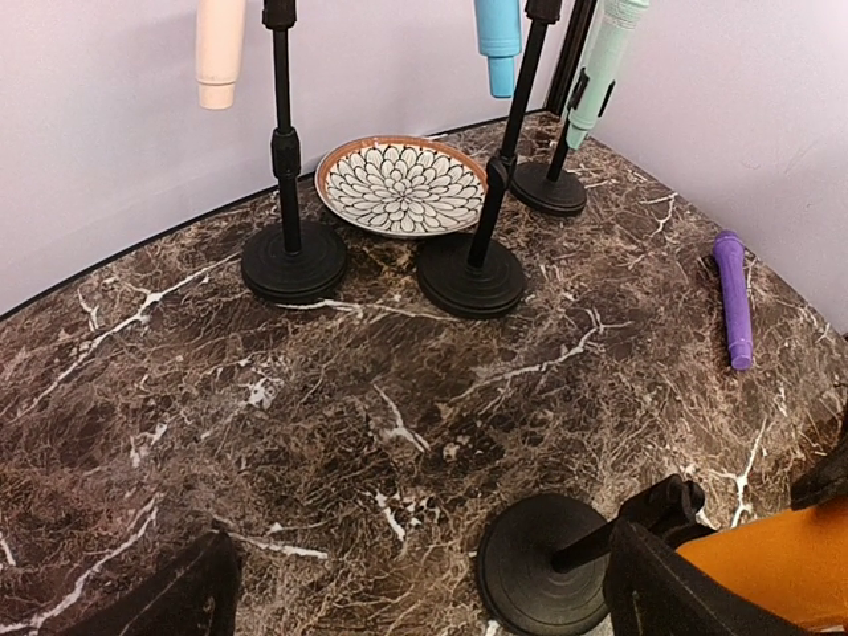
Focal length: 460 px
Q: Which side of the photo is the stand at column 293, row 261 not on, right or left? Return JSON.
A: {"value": "right"}
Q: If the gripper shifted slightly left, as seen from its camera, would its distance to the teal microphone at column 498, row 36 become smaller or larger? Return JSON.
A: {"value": "larger"}
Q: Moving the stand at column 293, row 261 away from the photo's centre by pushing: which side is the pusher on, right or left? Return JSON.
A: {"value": "right"}
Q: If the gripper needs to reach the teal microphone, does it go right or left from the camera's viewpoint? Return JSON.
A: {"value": "right"}
